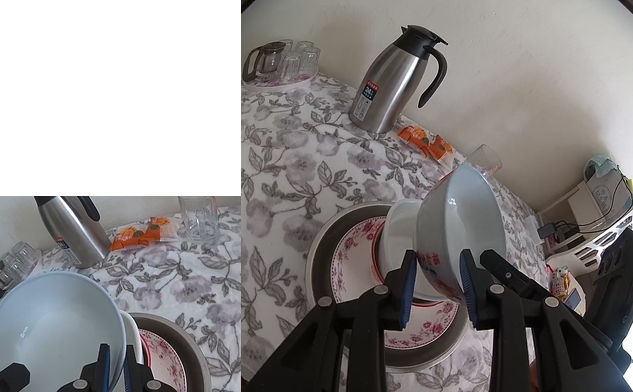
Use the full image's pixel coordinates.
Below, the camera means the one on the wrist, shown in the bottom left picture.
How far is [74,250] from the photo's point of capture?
0.448m

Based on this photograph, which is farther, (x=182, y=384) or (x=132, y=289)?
(x=132, y=289)

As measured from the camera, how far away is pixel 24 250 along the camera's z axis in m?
0.618

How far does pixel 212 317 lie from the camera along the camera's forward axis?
0.859 ft

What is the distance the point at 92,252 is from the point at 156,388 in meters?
0.430

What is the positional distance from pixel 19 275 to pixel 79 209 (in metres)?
0.381

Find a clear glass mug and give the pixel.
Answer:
(199, 214)

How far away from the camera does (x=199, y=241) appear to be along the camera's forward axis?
0.368m

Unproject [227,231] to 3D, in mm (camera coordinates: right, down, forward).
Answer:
(254, -149, 357)

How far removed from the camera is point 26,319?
5.82 inches

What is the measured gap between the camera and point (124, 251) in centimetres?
46.8

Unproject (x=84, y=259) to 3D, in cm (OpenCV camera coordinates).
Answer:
(-9.6, -9.3, 47.2)

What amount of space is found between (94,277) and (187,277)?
0.730 ft

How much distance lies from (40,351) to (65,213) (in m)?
0.346

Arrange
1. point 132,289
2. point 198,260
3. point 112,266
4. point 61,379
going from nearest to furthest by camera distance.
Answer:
point 61,379 < point 198,260 < point 132,289 < point 112,266

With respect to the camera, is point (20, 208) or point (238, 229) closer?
point (238, 229)

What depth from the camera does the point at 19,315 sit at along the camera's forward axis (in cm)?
14.4

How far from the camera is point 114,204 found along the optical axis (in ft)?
1.745
